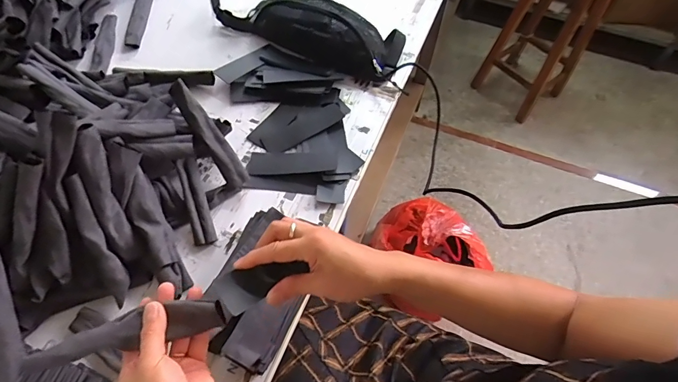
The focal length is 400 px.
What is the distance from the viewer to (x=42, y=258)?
0.50 meters

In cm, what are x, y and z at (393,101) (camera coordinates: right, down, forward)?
(10.3, -17.1, 76.4)

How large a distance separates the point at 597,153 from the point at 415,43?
1.25 m

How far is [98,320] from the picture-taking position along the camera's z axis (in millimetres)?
535

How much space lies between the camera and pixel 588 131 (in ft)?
5.71

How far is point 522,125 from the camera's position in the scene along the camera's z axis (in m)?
1.74

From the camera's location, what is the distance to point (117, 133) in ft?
1.81

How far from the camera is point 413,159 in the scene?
167.7cm

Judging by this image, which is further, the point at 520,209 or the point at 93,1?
the point at 520,209

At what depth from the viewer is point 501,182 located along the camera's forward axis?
1611 mm

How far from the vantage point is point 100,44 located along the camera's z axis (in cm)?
80.0

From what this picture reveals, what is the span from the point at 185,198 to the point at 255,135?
18.1 cm

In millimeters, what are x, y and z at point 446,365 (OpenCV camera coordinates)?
(161, 261, 600)

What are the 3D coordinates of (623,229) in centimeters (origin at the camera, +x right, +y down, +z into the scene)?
(106.5, 14.3, 149.9)

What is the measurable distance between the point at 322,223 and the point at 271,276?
221mm

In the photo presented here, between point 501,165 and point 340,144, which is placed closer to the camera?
point 340,144

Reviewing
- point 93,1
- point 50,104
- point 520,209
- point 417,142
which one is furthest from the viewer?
point 417,142

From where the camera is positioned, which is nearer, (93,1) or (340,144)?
(340,144)

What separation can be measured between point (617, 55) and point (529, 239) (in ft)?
3.72

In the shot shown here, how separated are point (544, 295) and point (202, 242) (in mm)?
451

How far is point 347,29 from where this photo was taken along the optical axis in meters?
0.75

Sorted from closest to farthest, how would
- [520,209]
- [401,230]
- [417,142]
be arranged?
[401,230] → [520,209] → [417,142]

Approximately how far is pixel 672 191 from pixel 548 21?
3.034ft
